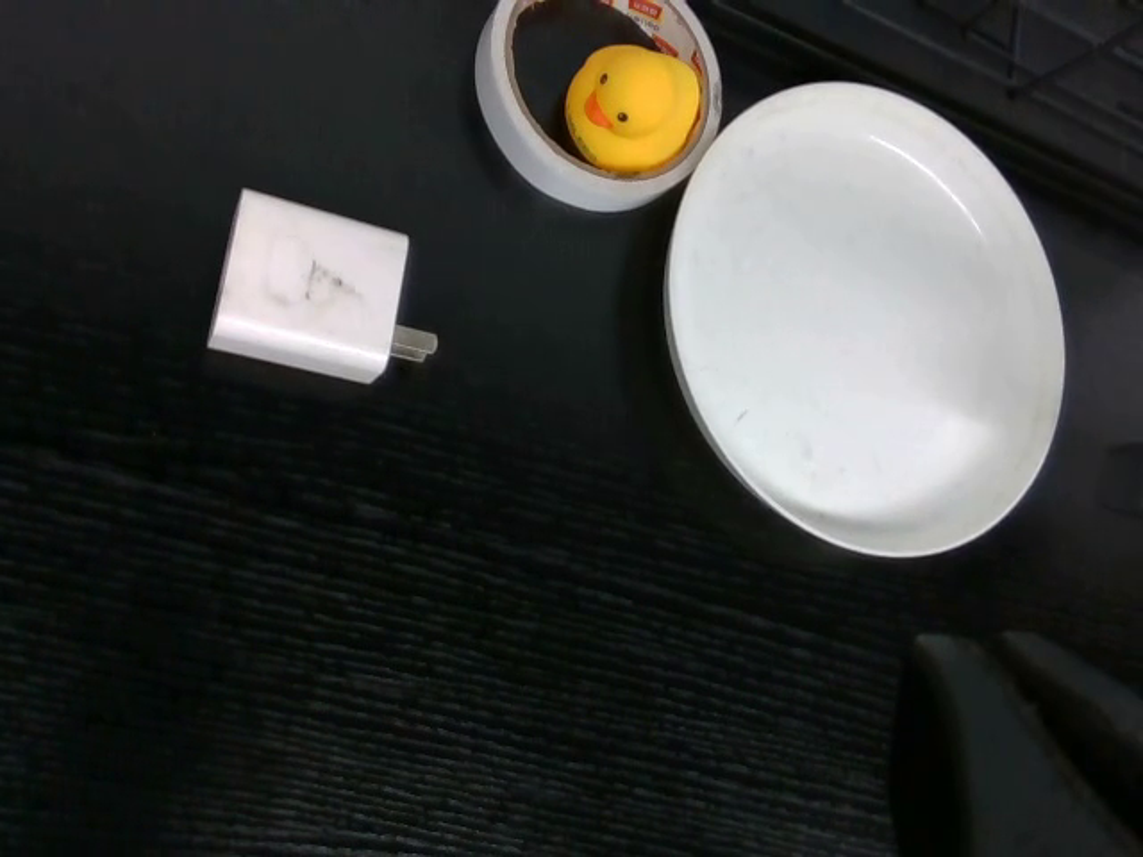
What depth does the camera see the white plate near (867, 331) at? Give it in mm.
Estimated at 459 mm.
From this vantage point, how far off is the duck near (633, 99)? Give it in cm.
Its depth is about 39.4 cm.
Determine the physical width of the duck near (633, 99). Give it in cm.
Something like 4.9 cm.
